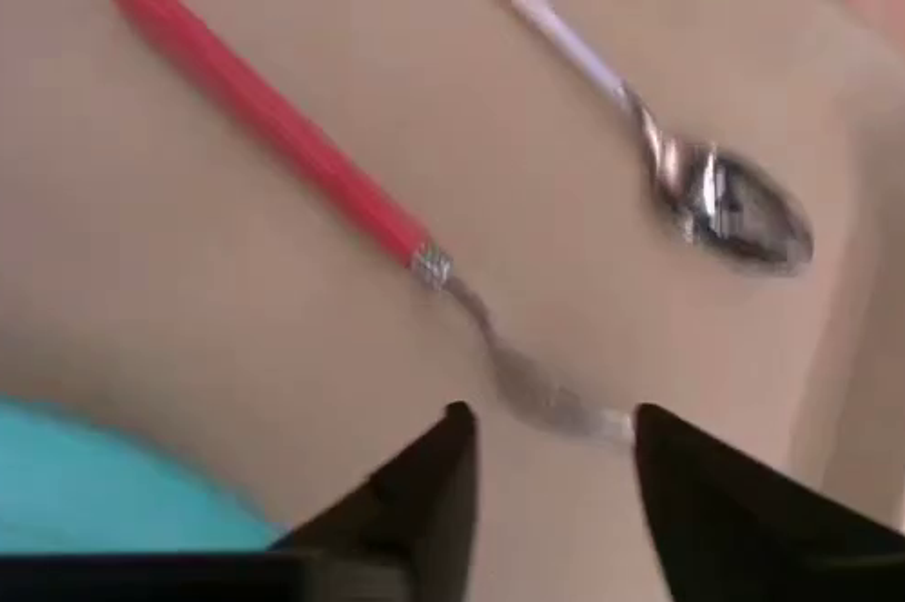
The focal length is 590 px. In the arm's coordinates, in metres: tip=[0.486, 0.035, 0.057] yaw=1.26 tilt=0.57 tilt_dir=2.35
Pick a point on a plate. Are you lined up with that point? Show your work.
Plate: pixel (64, 481)
Where the gripper would land: (485, 420)
Gap right in the picture ≈ -0.095 m
Gap up in the picture ≈ -0.013 m
Picture right, in the arm's axes = (cos(yaw), sin(yaw)) = (cos(1.26), sin(1.26)) = (0.306, 0.952)
Picture up, in the arm's axes = (-sin(yaw), cos(yaw)) = (-0.952, 0.306)
Move = gap right × picture right + gap up × picture up = -0.095 × (0.306, 0.952) + (-0.013) × (-0.952, 0.306) = (-0.017, -0.094) m
Goal = tip + move = (0.486, 0.035) + (-0.017, -0.094) = (0.469, -0.059) m
Distance to move = √((-0.017)² + (-0.094)²) = 0.096 m
Lined up (within 0.02 m)? 0.096 ≥ 0.02, so no
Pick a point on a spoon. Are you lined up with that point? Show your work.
Spoon: pixel (713, 191)
Where the gripper would land: (485, 420)
Gap right in the picture ≈ 0.077 m
Gap up in the picture ≈ 0.075 m
Picture right, in the arm's axes = (cos(yaw), sin(yaw)) = (cos(1.26), sin(1.26)) = (0.306, 0.952)
Picture up, in the arm's axes = (-sin(yaw), cos(yaw)) = (-0.952, 0.306)
Move = gap right × picture right + gap up × picture up = 0.077 × (0.306, 0.952) + 0.075 × (-0.952, 0.306) = (-0.048, 0.096) m
Goal = tip + move = (0.486, 0.035) + (-0.048, 0.096) = (0.438, 0.131) m
Distance to move = √((-0.048)² + 0.096²) = 0.107 m
Lined up (within 0.02 m)? 0.107 ≥ 0.02, so no
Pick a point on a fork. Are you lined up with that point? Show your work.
Fork: pixel (352, 200)
Where the gripper would land: (485, 420)
Gap right in the picture ≈ -0.040 m
Gap up in the picture ≈ 0.058 m
Picture right, in the arm's axes = (cos(yaw), sin(yaw)) = (cos(1.26), sin(1.26)) = (0.306, 0.952)
Picture up, in the arm's axes = (-sin(yaw), cos(yaw)) = (-0.952, 0.306)
Move = gap right × picture right + gap up × picture up = -0.040 × (0.306, 0.952) + 0.058 × (-0.952, 0.306) = (-0.067, -0.020) m
Goal = tip + move = (0.486, 0.035) + (-0.067, -0.020) = (0.419, 0.015) m
Distance to move = √((-0.067)² + (-0.020)²) = 0.070 m
Lined up (within 0.02 m)? 0.070 ≥ 0.02, so no
